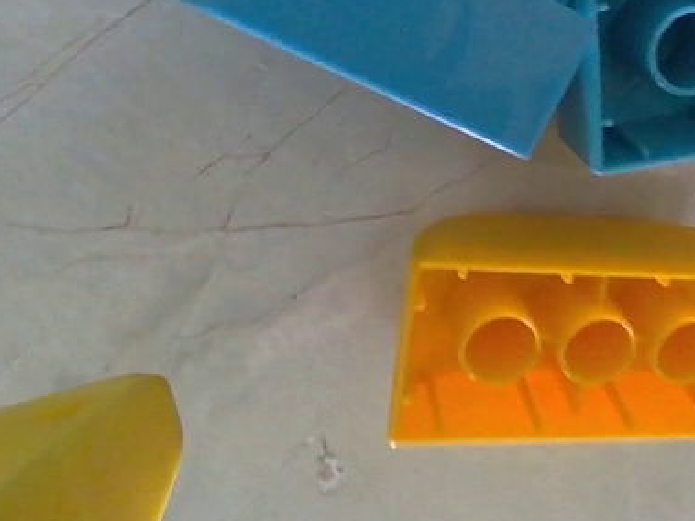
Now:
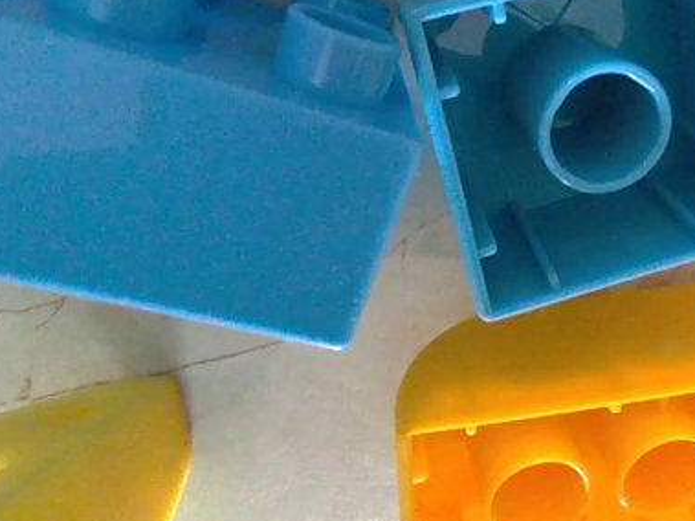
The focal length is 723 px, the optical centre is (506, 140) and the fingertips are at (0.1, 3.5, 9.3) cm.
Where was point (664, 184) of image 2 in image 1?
out of view
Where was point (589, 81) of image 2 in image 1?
[686, 16]
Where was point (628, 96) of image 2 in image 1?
out of view
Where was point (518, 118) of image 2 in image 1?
[626, 41]
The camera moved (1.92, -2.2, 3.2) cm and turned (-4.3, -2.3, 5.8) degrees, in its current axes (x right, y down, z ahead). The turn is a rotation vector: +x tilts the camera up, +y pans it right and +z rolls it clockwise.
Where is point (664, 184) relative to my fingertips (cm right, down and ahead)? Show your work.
Same point in image 1: out of view, so can't triangulate
Estimated depth ≈ 8.3 cm
Right of the camera = (x − centre x) × depth / focal length = (664 − 506) × 8.3 / 723 = 1.8 cm
Down from the camera = (y − centre y) × depth / focal length = (184 − 140) × 8.3 / 723 = 0.5 cm
From the fingertips = (right, down, depth) − fingertips = (1.8, 0.5, 8.3) − (0.1, 3.5, 9.3) = (1.7, -3.0, -1.0) cm
Between the fingers? no
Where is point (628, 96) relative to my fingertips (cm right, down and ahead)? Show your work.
Same point in image 1: out of view, so can't triangulate
Estimated depth ≈ 7.3 cm
Right of the camera = (x − centre x) × depth / focal length = (628 − 506) × 7.3 / 723 = 1.2 cm
Down from the camera = (y − centre y) × depth / focal length = (96 − 140) × 7.3 / 723 = -0.4 cm
From the fingertips = (right, down, depth) − fingertips = (1.2, -0.4, 7.3) − (0.1, 3.5, 9.3) = (1.1, -3.9, -2.0) cm
Between the fingers? no
